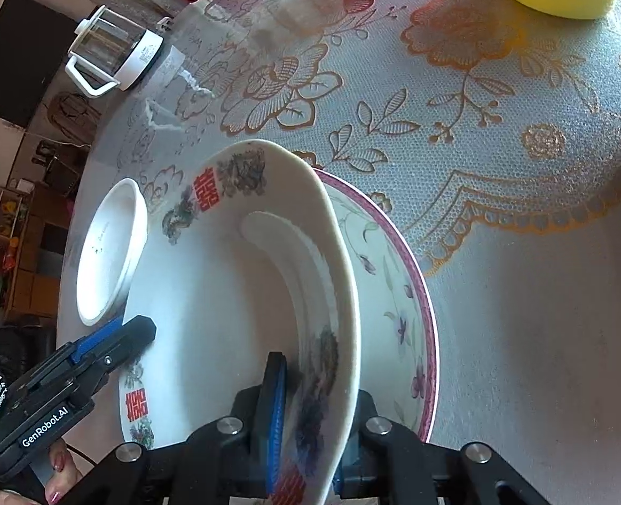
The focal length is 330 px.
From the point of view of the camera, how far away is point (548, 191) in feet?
0.367

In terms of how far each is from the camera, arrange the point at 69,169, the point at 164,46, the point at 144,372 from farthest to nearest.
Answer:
the point at 69,169 → the point at 164,46 → the point at 144,372

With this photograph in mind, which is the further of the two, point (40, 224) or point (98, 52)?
point (40, 224)

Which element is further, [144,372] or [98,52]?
[98,52]

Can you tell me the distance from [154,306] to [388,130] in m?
0.175

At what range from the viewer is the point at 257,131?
230 mm

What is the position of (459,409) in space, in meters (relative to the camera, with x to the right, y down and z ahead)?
(0.059, 0.061, 0.109)

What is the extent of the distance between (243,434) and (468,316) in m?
0.095

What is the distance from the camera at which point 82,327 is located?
1.105 ft

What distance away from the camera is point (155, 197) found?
29.6 centimetres

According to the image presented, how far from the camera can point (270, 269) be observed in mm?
149

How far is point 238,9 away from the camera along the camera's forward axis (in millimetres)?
354

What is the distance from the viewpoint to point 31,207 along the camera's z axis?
2.013 m

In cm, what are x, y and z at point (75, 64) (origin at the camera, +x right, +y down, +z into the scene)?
(-42.5, -35.7, 41.4)

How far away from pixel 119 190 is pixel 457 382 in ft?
1.120

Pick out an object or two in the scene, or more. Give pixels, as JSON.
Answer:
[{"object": "lace-patterned table", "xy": [549, 302]}]

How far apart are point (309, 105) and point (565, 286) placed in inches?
7.26

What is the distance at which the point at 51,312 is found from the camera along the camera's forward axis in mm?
1927
